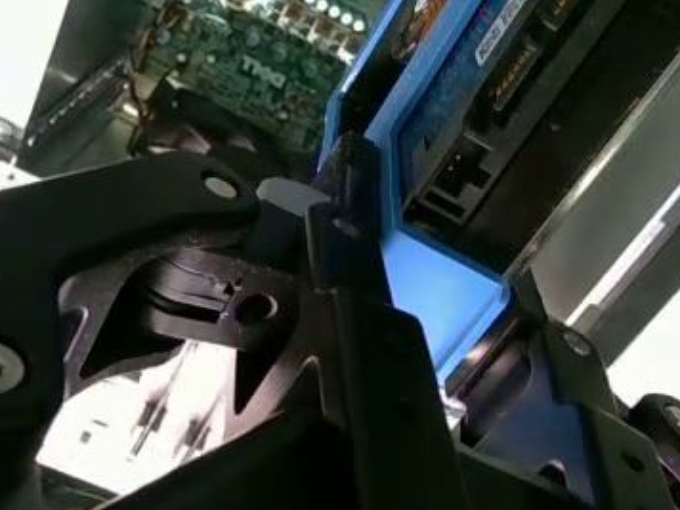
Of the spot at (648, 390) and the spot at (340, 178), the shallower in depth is the spot at (340, 178).
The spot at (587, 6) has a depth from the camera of 120 mm.
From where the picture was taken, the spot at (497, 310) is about 138 mm away.
